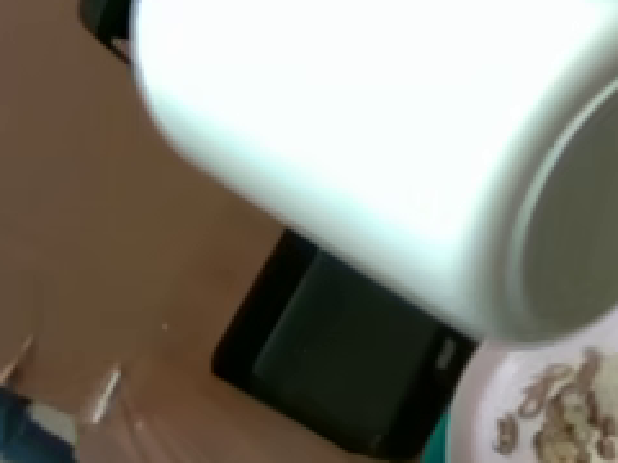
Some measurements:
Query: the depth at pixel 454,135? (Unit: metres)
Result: 0.113 metres.
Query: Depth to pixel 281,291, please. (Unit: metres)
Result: 0.827 metres.
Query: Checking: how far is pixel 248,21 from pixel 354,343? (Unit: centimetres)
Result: 59.7 centimetres.
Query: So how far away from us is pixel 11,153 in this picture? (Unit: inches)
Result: 34.3 inches.
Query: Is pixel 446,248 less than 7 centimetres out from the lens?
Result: No.
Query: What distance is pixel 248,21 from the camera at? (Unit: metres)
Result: 0.136 metres.
